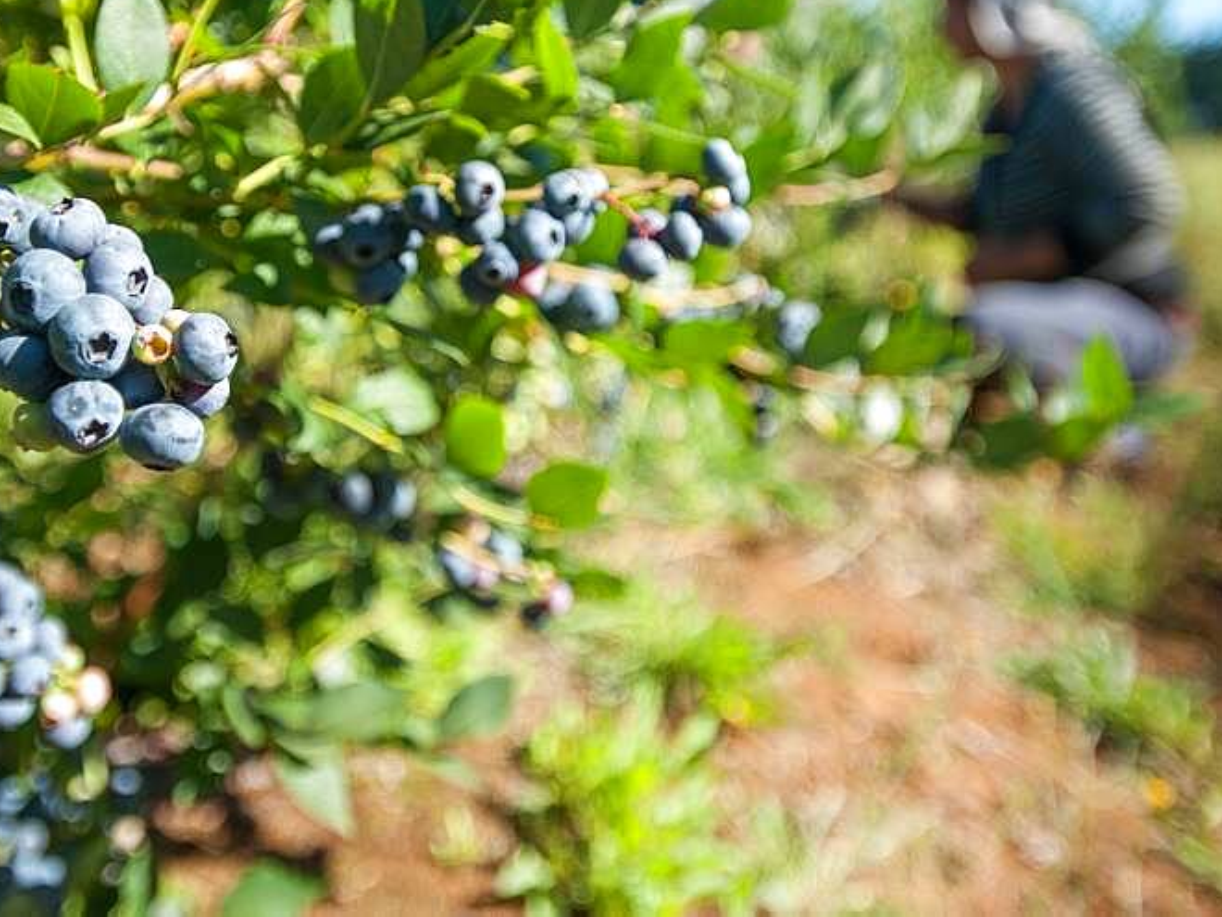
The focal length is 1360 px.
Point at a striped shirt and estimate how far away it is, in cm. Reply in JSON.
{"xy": [1085, 176], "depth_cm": 298.6}
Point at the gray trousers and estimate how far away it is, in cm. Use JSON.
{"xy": [1071, 326], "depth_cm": 316.1}
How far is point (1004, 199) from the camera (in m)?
3.175
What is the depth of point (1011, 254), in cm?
313.3
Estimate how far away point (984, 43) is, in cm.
310.9
